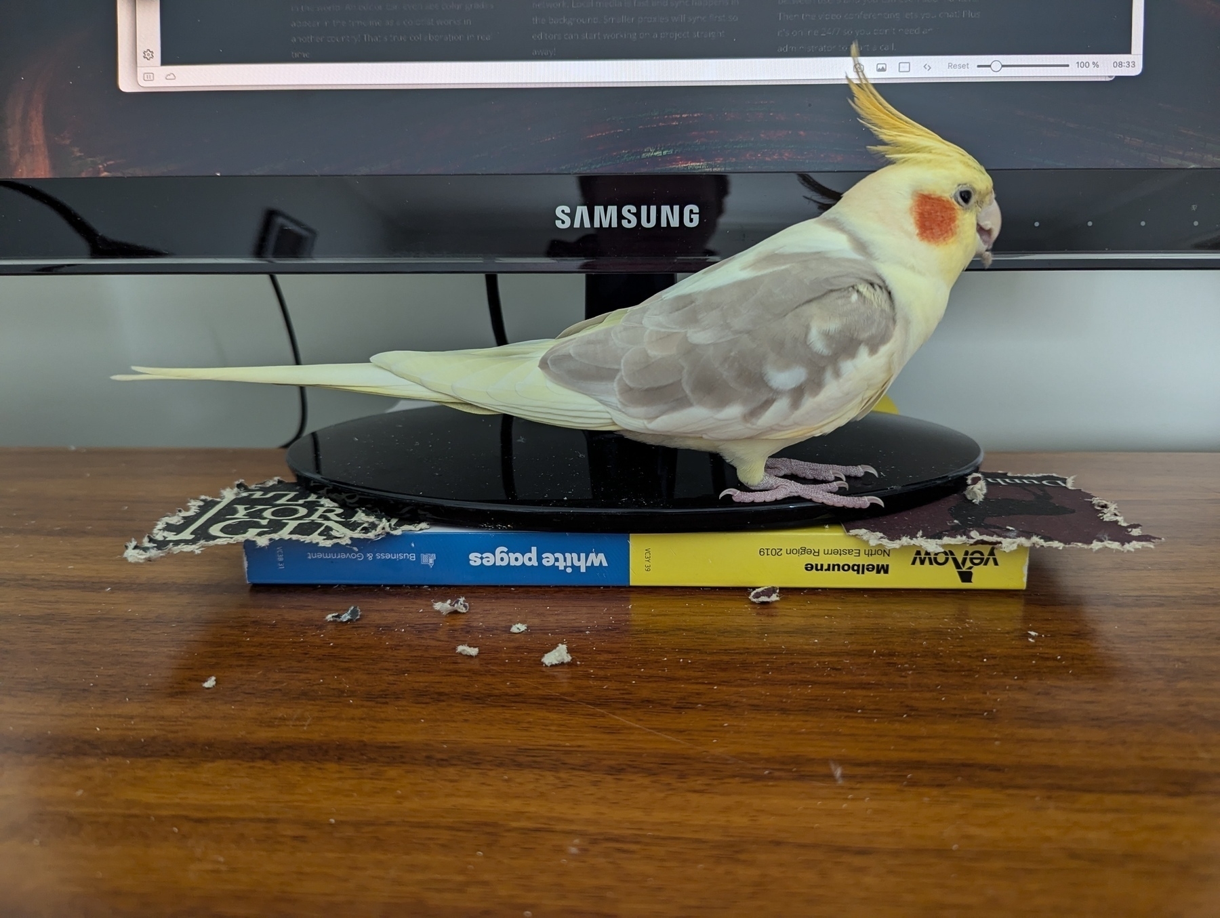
please estimate depth for the stack of phone books
40.1 cm
What's the distance from my viewpoint to the surface at 1132,237?
44.3 cm
At what distance from the camera does the surface at 1131,124 appear?
43.8 cm
I'm checking: the surface at 757,769 further than 50 cm from the camera?
nope
So how far is the surface at 1132,237 from the stack of phone books at 636,562?
23.0 cm
What's the camera's distance to the surface at 675,331?
39.0 cm
